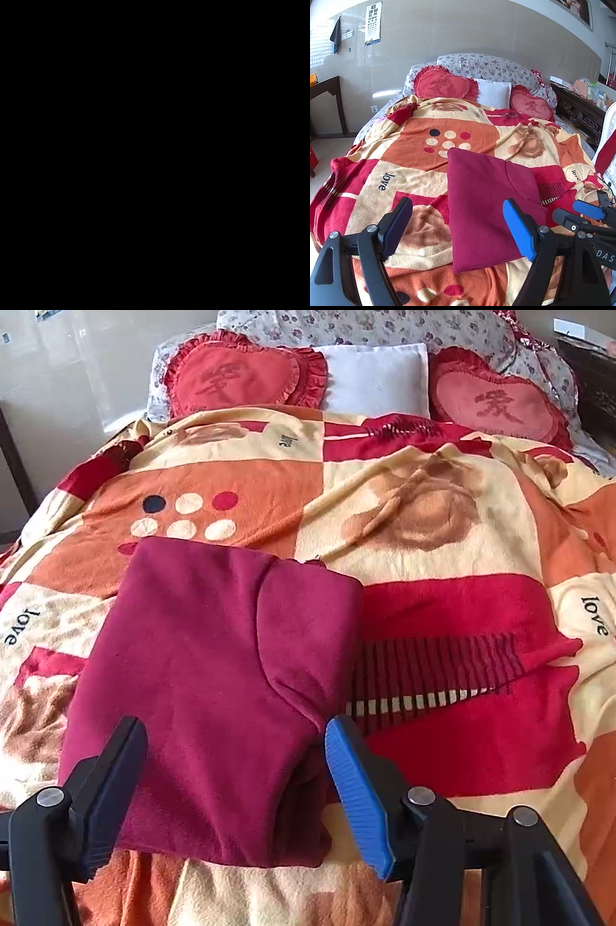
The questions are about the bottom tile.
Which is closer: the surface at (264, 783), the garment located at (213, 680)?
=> The surface at (264, 783).
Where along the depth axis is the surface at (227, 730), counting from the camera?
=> 20.1 centimetres.
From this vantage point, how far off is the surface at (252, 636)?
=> 25.2 centimetres.
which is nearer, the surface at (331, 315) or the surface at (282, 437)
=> The surface at (282, 437).
